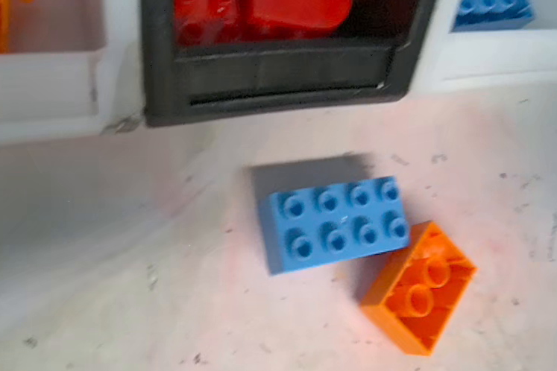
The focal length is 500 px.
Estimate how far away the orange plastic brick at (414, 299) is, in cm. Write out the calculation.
Real span ≈ 5.1 cm
Endpoints: (390, 337), (451, 241)
Apparent span = √((451 - 390)² + (337 - 241)²) = 114 px
Depth = focal length × real span / apparent span = 500 × 5.1 / 114 = 22.4 cm
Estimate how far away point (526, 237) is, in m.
0.284
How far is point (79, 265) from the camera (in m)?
0.193
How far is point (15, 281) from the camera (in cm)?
18.3
